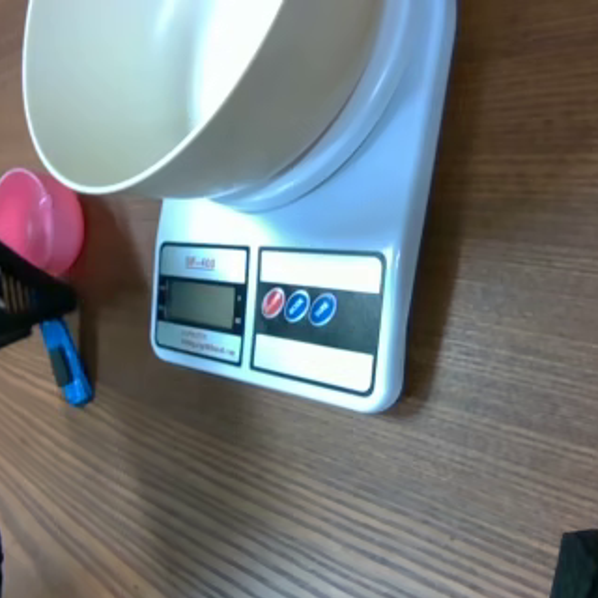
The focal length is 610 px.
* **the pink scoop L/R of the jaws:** Left
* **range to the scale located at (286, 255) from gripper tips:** 0.179m
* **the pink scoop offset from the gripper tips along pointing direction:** 0.325m
